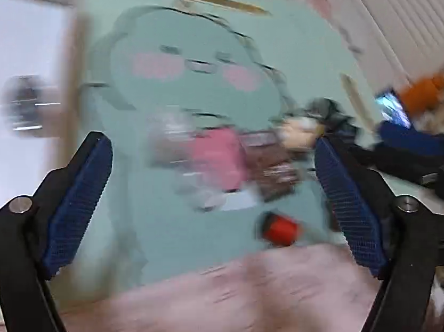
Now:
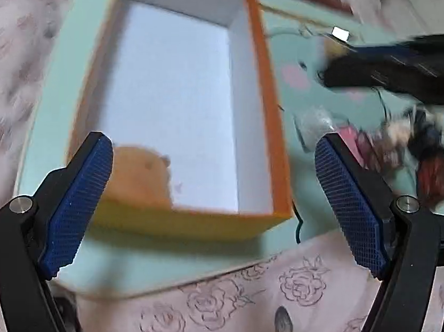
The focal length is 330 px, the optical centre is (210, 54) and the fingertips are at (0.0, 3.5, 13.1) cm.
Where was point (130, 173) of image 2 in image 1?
out of view
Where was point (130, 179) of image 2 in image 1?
out of view
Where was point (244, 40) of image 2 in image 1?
[67, 23]
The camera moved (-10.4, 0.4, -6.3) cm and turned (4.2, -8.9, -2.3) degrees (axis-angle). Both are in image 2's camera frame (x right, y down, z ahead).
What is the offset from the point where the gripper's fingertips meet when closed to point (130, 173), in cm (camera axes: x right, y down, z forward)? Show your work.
Match in image 1: out of view, so can't triangulate
Depth by eye ≈ 19.1 cm
Right of the camera ≈ -5.0 cm
Down from the camera ≈ 7.3 cm
From the fingertips = (right, down, depth) - fingertips = (-5.0, 7.3, 19.1) - (0.0, 3.5, 13.1) = (-5.0, 3.8, 6.0) cm
If I closed now, would that point be between the fingertips? no
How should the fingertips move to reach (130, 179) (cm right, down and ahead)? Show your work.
Match in image 1: out of view, so can't triangulate
Depth by eye ≈ 18.8 cm
Right of the camera ≈ -4.9 cm
Down from the camera ≈ 7.7 cm
From the fingertips = (right, down, depth) - fingertips = (-4.9, 7.7, 18.8) - (0.0, 3.5, 13.1) = (-4.9, 4.2, 5.7) cm
If I closed now, would that point be between the fingertips? no
